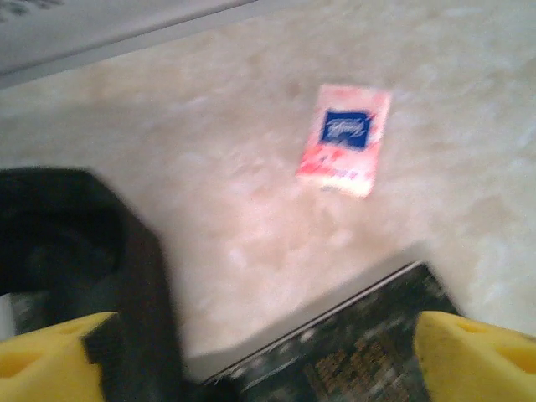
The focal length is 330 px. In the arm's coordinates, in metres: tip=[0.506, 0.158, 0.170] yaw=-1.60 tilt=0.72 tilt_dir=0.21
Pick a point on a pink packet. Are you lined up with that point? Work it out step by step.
Pink packet: pixel (343, 138)
Where the gripper would land if lowered straight down: (311, 302)
Gap right in the picture ≈ 0.029 m
Gap up in the picture ≈ 0.112 m
Picture right, in the arm's axes = (cos(yaw), sin(yaw)) = (cos(-1.60), sin(-1.60)) = (-0.029, -1.000)
Picture up, in the arm's axes = (-sin(yaw), cos(yaw)) = (1.000, -0.029)
Move = gap right * picture right + gap up * picture up = 0.029 * (-0.029, -1.000) + 0.112 * (1.000, -0.029) = (0.111, -0.032) m
Goal = tip + move = (0.506, 0.158) + (0.111, -0.032) = (0.617, 0.126) m
Length of the move = sqrt(0.111^2 + (-0.032)^2) = 0.116 m
Lined up (within 0.02 m)? 0.116 >= 0.02, so no
